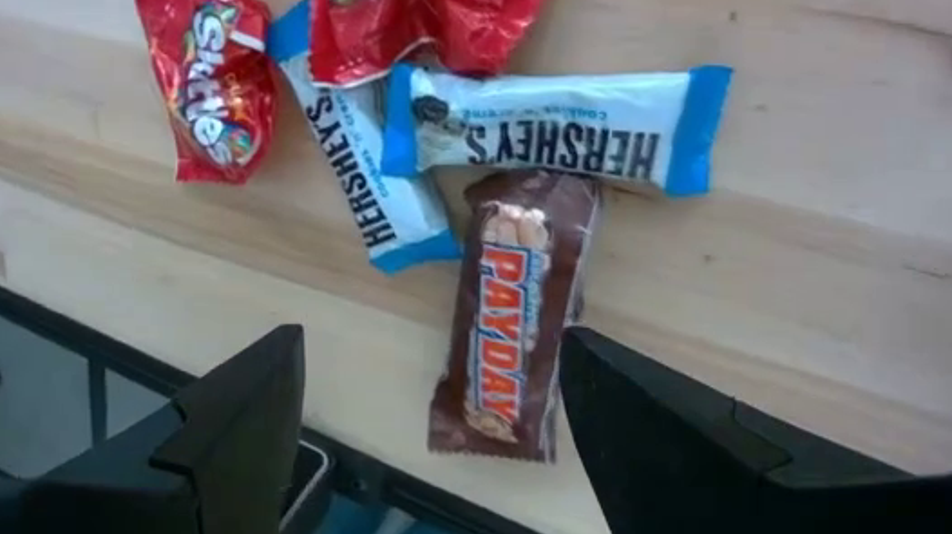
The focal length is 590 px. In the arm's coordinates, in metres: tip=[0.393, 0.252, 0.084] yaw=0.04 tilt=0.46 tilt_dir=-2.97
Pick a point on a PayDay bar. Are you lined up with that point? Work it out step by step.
PayDay bar: at (513, 310)
Where the gripper would land: (534, 238)
Offset right in the picture ≈ -0.004 m
Offset up in the picture ≈ -0.022 m
Picture right, in the arm's axes = (cos(yaw), sin(yaw)) = (cos(0.04), sin(0.04)) = (0.999, 0.040)
Picture up, in the arm's axes = (-sin(yaw), cos(yaw)) = (-0.040, 0.999)
Move = offset right × picture right + offset up × picture up = -0.004 × (0.999, 0.040) + (-0.022) × (-0.040, 0.999) = (-0.003, -0.022) m
Target = tip + move = (0.393, 0.252) + (-0.003, -0.022) = (0.390, 0.230) m
Distance to move = √((-0.003)² + (-0.022)²) = 0.022 m
Lined up (within 0.02 m)? 0.022 ≥ 0.02, so no
